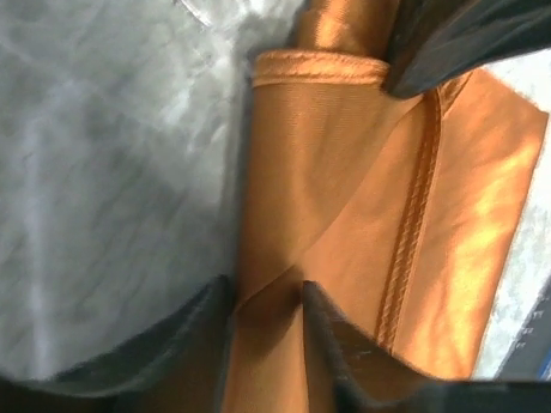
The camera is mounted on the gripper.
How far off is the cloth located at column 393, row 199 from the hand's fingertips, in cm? 6.9 cm.
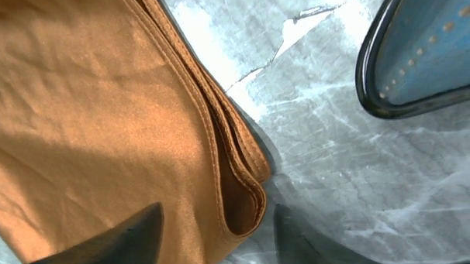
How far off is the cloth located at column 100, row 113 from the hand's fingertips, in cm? 10.3 cm.
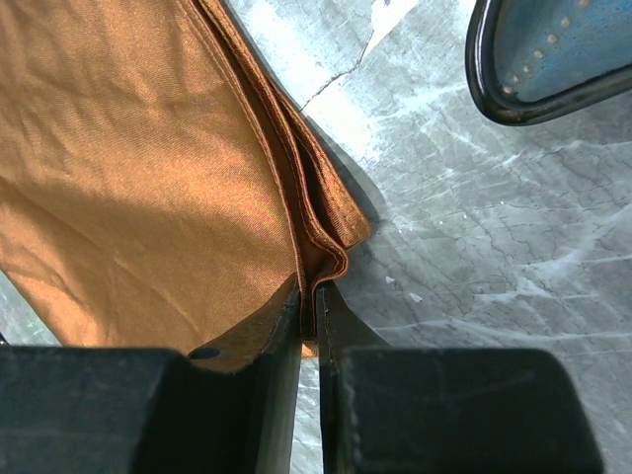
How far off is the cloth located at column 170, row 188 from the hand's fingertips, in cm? 8.2 cm.
